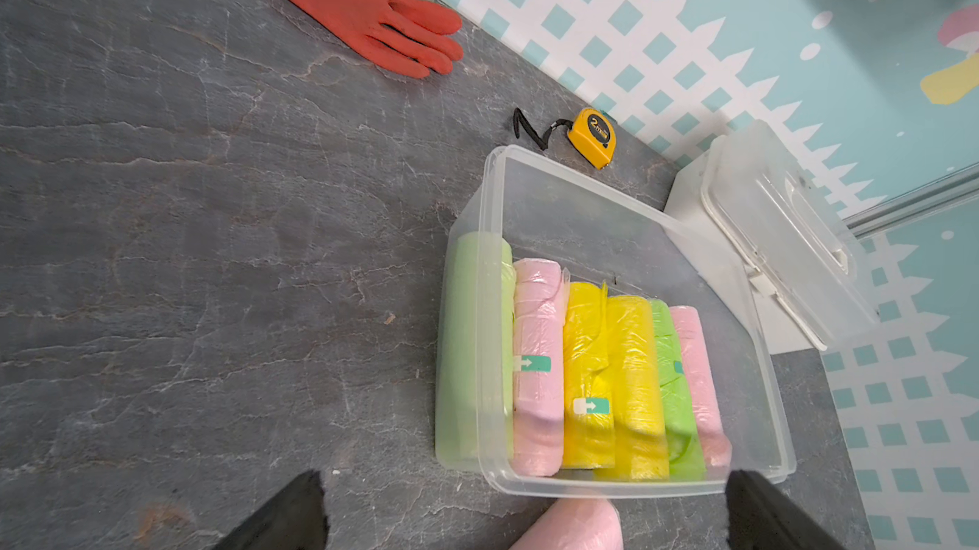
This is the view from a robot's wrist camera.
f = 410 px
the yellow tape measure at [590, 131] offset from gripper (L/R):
80 mm to the right
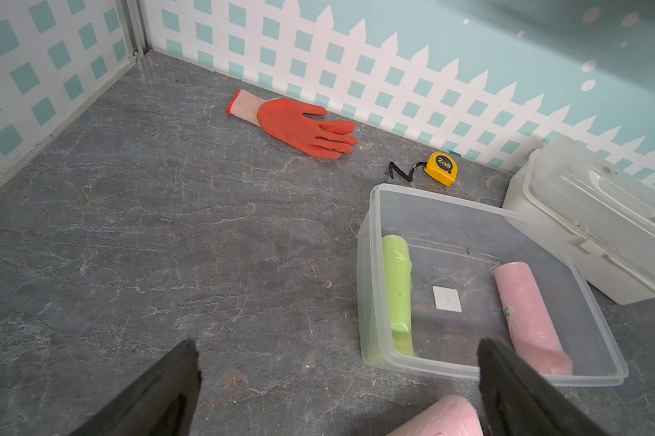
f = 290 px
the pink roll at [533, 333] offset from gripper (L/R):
256 mm to the right
